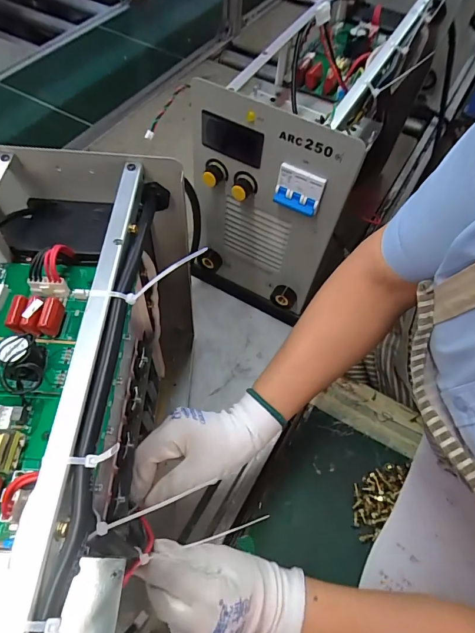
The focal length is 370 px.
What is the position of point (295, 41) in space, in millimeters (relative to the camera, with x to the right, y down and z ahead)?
(72, -344, 491)

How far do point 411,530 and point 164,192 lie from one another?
1.545ft

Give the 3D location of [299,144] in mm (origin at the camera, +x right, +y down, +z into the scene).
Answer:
(64, -177, 399)

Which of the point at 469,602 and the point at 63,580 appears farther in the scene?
the point at 469,602

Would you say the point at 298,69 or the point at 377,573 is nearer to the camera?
the point at 377,573

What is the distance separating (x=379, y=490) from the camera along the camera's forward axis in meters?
0.469

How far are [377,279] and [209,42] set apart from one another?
1.083 metres

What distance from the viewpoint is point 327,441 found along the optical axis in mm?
507

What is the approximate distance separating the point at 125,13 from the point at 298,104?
1.037m

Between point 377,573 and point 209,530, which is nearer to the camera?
point 377,573

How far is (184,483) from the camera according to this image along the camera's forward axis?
33.0 centimetres

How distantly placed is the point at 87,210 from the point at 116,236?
11.1 cm

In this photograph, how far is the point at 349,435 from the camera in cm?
51.6

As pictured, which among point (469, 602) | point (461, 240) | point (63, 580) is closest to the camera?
point (63, 580)

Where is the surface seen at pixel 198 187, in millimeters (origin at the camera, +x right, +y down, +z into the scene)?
(-62, -202, 599)

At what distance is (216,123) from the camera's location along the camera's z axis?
42.8 cm

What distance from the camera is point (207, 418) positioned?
35.4 cm

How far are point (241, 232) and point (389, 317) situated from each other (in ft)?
0.842

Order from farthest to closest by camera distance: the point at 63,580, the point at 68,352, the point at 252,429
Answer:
1. the point at 252,429
2. the point at 68,352
3. the point at 63,580

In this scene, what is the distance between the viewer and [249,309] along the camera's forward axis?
629 mm

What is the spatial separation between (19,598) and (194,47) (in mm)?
1265

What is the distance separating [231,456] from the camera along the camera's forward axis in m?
0.343

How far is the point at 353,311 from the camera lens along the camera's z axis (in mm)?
356
